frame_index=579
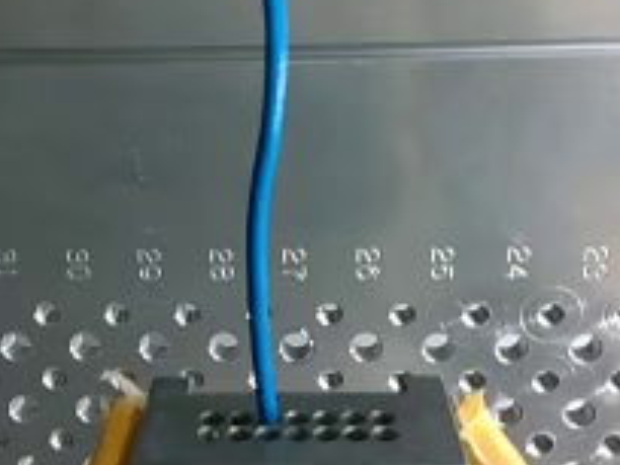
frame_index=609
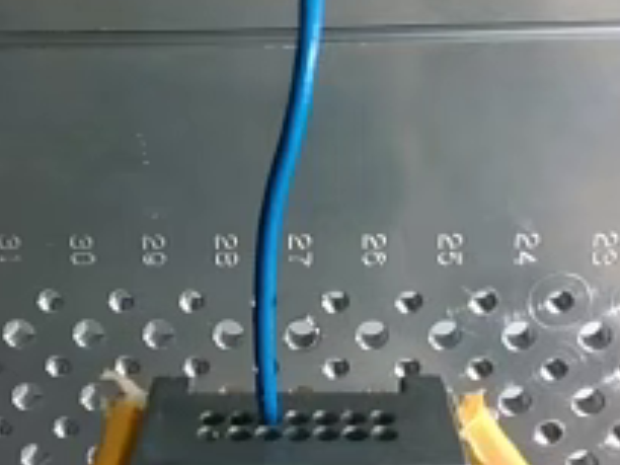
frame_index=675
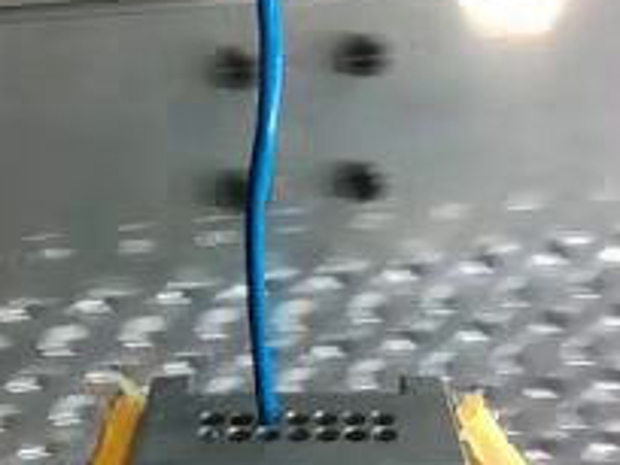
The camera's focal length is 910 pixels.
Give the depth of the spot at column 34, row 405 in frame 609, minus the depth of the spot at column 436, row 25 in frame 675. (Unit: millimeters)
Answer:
41 mm
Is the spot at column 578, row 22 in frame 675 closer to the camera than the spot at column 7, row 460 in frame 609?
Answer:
yes
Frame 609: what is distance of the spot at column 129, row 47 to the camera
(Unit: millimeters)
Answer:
232 mm
